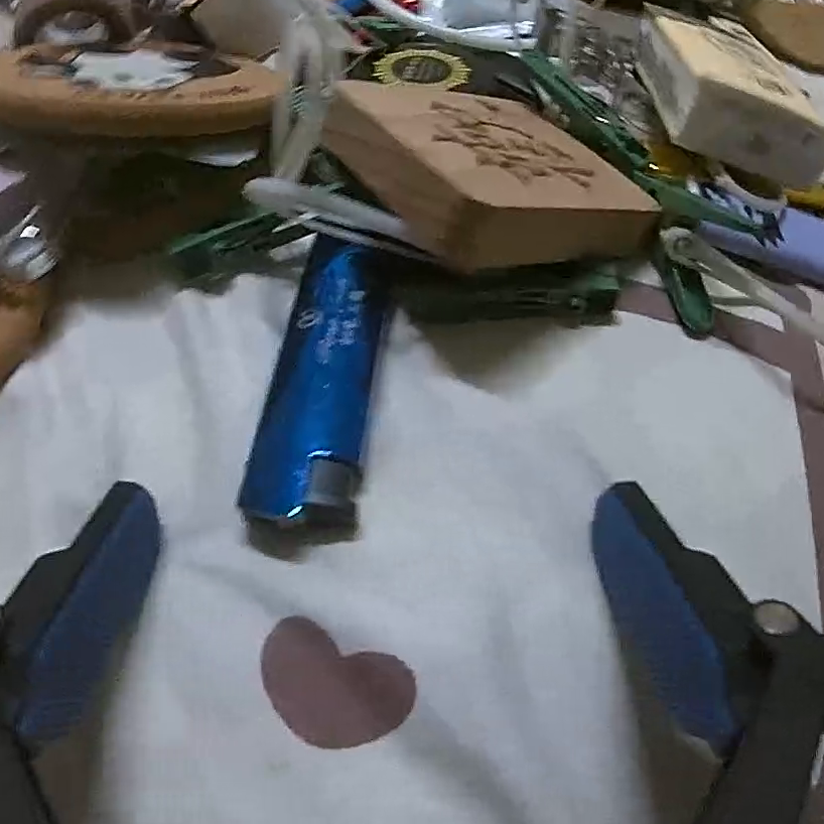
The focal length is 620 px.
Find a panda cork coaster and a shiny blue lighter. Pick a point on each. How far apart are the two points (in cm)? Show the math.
Panda cork coaster: pixel (155, 91), depth ≈ 14.0 cm
Shiny blue lighter: pixel (301, 477), depth ≈ 10.7 cm
Difference across the image ≈ 9.5 cm
Depth difference = 14.0 − 10.7 = 3.3 cm
Distance = √(difference across the image² + depth difference²) = √(9.5² + 3.3²) = 10.1 cm
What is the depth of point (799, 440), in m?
0.120
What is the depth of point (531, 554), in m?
0.108
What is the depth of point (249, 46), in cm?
19.7
